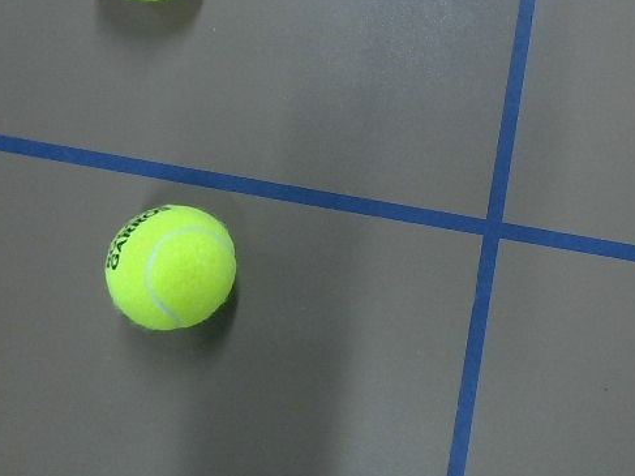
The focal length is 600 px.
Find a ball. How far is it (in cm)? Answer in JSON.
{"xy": [171, 264], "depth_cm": 30.9}
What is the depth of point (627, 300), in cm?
37.3
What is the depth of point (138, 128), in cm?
38.4
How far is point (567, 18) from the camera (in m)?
0.396
